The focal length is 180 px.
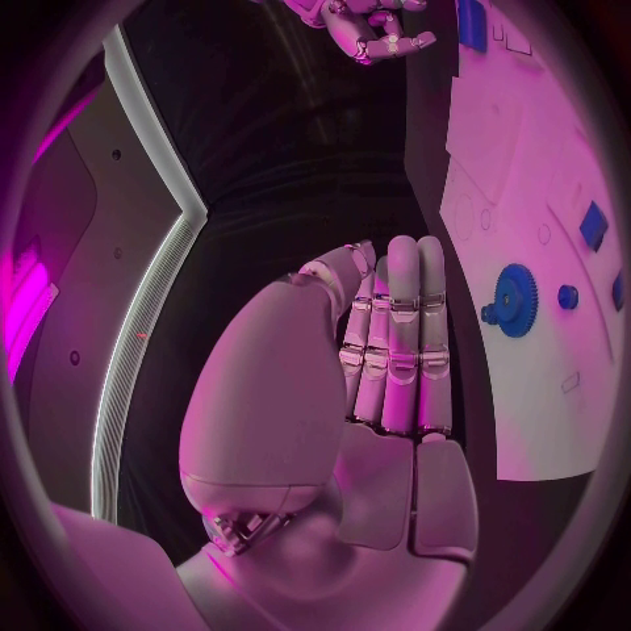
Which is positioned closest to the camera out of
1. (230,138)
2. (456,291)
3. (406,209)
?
(456,291)

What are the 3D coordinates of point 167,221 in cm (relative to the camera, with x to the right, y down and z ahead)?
(-125.4, -63.0, 108.3)

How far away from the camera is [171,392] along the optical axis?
699 mm

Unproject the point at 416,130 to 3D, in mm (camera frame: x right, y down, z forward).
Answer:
(263, -400, 335)

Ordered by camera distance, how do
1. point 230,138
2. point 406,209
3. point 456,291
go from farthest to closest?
point 230,138, point 406,209, point 456,291

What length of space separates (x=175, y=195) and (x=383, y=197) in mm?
1681

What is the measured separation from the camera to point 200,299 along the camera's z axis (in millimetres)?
901

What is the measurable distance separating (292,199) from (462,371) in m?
1.06

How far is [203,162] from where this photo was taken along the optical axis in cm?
113.5

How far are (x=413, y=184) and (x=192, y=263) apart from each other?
4.572ft

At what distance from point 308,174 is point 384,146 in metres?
0.49

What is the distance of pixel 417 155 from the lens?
36.4cm

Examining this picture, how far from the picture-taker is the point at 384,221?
709 mm

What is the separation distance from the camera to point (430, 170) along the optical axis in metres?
0.30

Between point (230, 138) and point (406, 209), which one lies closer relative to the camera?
point (406, 209)

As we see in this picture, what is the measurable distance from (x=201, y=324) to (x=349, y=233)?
81.9 cm

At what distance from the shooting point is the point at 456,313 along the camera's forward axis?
10.12 inches

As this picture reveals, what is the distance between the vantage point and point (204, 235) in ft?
4.02

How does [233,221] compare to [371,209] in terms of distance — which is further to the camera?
[233,221]

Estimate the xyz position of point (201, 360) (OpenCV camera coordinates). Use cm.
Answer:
(-54.9, 16.9, 72.2)

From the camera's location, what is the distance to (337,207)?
83.0 cm

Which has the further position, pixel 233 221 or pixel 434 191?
pixel 233 221

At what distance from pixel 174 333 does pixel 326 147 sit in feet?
4.14
